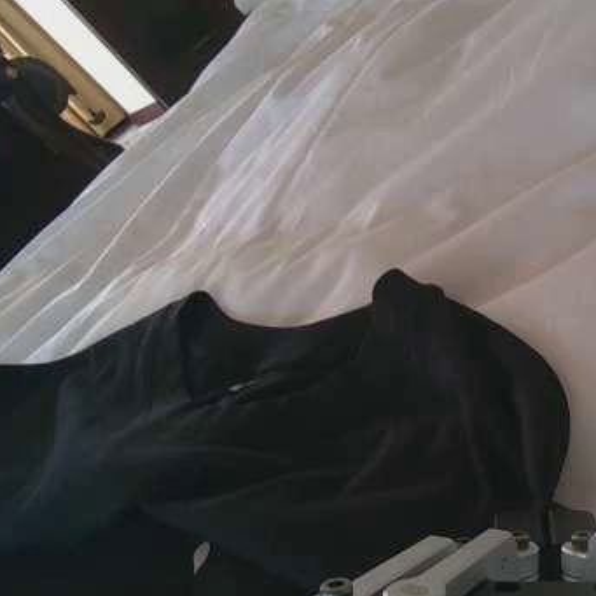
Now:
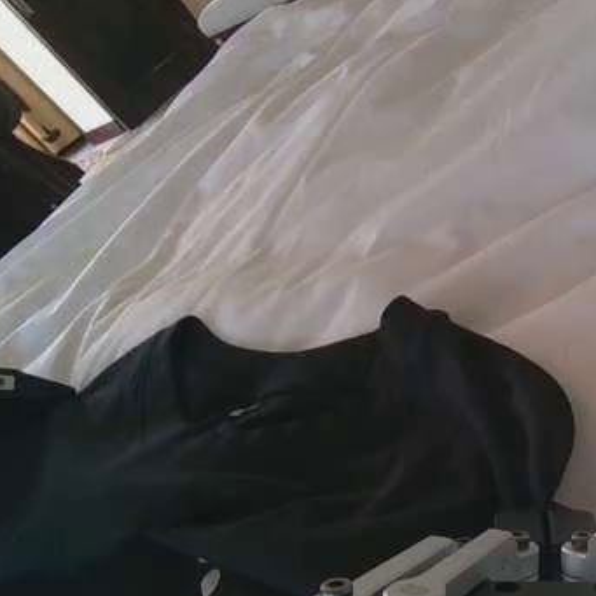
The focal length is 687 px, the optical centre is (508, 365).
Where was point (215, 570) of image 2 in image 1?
[206, 543]
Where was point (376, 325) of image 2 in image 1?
[369, 299]
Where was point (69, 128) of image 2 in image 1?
[114, 110]
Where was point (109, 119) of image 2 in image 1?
[151, 100]
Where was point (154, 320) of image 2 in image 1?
[165, 295]
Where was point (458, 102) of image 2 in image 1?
[465, 69]
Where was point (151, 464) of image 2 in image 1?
[152, 438]
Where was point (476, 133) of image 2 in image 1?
[480, 101]
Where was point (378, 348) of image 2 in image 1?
[369, 321]
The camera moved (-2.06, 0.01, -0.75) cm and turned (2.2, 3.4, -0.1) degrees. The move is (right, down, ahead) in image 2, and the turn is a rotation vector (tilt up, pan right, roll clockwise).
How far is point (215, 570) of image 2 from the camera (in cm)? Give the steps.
Match in image 1: (206, 543)
Lens distortion: small
Without the rotation = (206, 543) rotated by (-2.2, -3.4, 0.1) degrees = (152, 576)
Disparity in x = 152 - 215 = -63 px
Pixels from centre = 152 - 508 = -356 px
Depth = (focal length × move right - pixels from centre × move ahead) / disparity = (687 × (-2.06) - (-356) × (-0.75)) / (-63) = (-1415.22 - 267) / (-63) = -1682.22 / (-63) = 26.7 cm
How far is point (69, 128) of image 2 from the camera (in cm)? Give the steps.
Match in image 1: (114, 110)
Lens distortion: too large to triangulate
Estimated depth ≈ 457.2 cm
